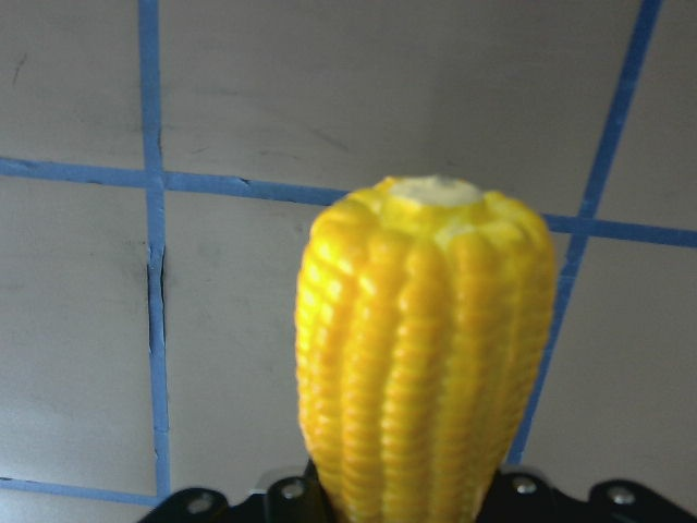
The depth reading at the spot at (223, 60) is 25 cm.
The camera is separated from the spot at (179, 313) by 30 cm.
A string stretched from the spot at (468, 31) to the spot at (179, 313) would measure 22 cm.
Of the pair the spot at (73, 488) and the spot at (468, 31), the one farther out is the spot at (73, 488).
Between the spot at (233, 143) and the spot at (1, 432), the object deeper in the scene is the spot at (1, 432).
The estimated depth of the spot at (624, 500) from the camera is 10 cm.
